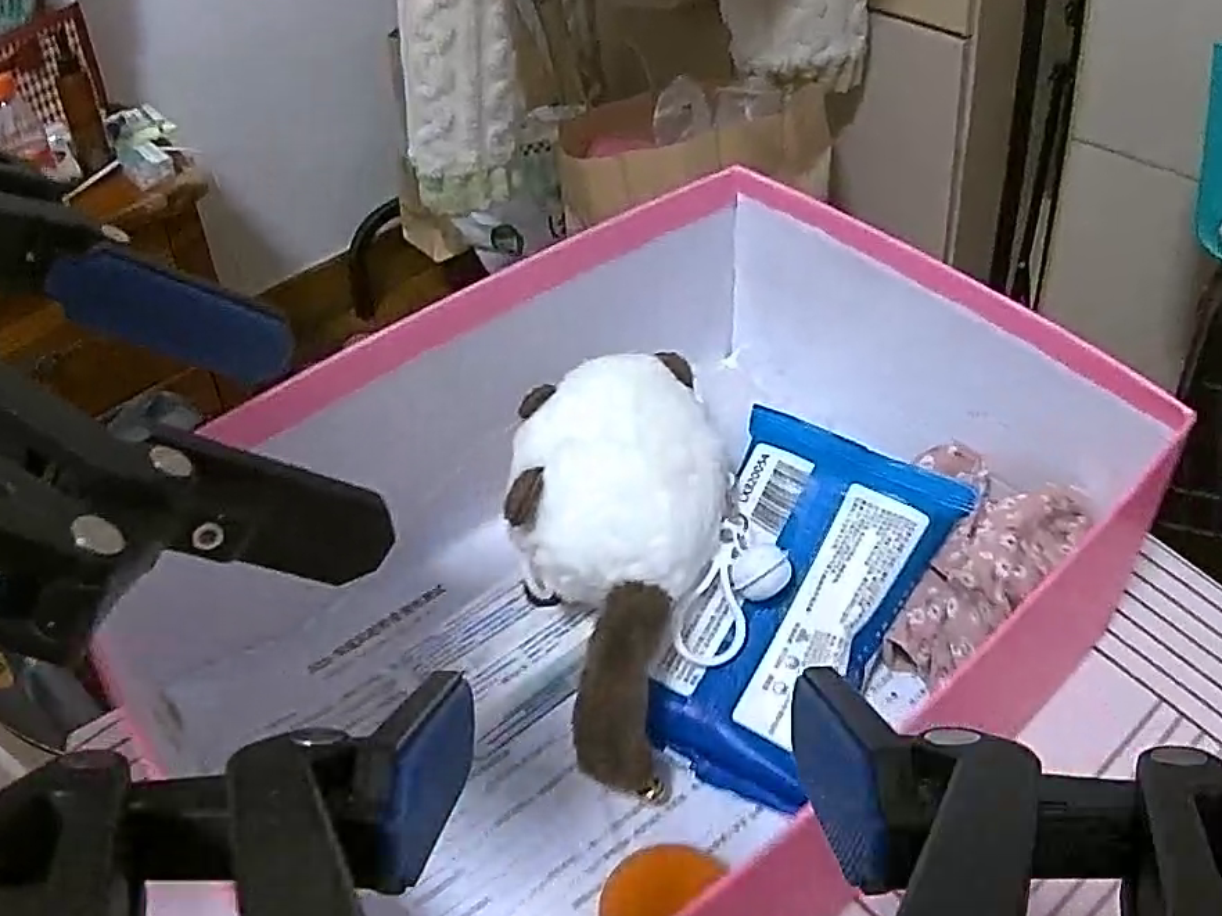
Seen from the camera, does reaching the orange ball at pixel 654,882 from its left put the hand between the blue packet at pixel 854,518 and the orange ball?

no

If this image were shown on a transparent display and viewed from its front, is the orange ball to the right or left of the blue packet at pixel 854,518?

left

